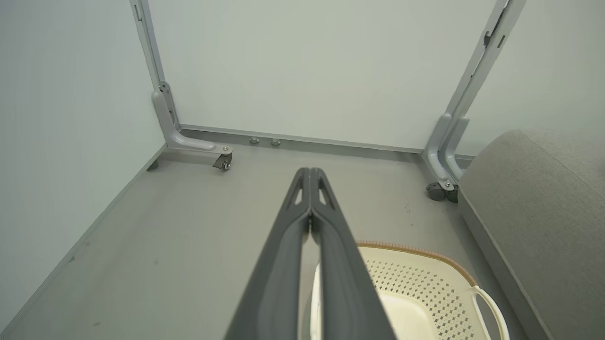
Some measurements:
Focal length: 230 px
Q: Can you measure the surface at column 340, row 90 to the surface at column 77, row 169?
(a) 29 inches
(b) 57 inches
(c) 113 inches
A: a
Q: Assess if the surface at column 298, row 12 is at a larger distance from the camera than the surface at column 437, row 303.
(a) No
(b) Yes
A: b
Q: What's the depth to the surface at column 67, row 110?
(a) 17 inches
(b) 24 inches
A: a
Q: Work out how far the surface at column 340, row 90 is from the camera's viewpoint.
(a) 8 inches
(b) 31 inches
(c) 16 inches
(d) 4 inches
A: b
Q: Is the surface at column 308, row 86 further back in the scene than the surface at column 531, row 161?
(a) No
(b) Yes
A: b
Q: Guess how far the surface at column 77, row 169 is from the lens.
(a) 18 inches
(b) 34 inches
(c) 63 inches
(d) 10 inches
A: a
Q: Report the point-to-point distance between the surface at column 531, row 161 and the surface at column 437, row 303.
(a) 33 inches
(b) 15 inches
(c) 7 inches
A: b
